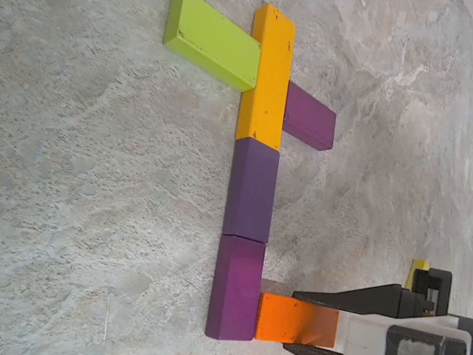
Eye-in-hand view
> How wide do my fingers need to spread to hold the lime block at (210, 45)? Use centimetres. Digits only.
3.4
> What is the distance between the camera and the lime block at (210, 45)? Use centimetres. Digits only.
23.1
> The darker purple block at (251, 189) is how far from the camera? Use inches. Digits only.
9.9
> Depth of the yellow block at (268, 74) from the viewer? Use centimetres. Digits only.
26.4
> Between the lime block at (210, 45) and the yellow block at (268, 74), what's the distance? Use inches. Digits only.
1.9
